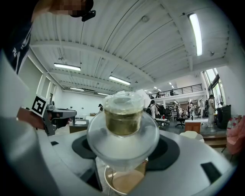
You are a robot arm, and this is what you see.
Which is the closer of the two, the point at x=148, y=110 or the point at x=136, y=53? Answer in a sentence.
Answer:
Between the point at x=148, y=110 and the point at x=136, y=53, the one that comes first in depth is the point at x=136, y=53.
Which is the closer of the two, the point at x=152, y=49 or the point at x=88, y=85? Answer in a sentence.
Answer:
Between the point at x=152, y=49 and the point at x=88, y=85, the one that comes first in depth is the point at x=152, y=49.
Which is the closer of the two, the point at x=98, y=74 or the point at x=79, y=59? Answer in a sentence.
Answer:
Between the point at x=98, y=74 and the point at x=79, y=59, the one that comes first in depth is the point at x=79, y=59.
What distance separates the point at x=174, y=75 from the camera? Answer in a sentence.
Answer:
The estimated depth of the point at x=174, y=75 from the camera is 210 centimeters.
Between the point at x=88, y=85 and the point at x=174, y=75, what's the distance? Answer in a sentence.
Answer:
Measured point to point, the point at x=88, y=85 and the point at x=174, y=75 are 560 centimeters apart.
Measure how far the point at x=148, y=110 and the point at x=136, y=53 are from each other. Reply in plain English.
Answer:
Straight-line distance, the point at x=148, y=110 to the point at x=136, y=53: 221 centimeters.
